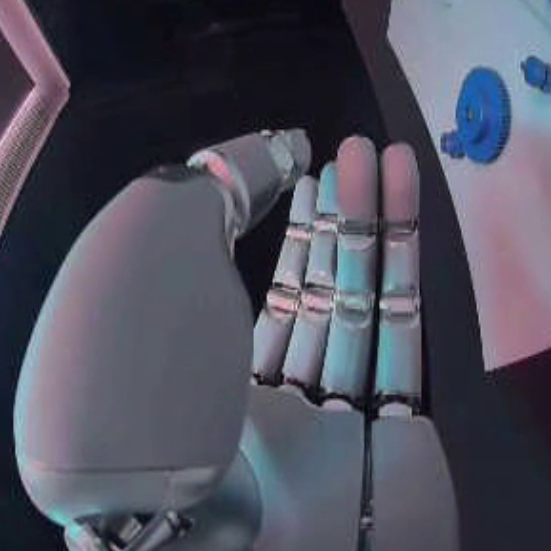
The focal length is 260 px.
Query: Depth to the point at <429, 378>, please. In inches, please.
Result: 13 inches
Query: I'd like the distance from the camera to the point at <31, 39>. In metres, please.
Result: 0.92 metres
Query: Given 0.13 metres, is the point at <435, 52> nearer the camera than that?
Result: no
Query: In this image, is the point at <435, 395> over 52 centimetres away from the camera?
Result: no
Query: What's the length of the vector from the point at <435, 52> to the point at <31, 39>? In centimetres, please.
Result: 225 centimetres
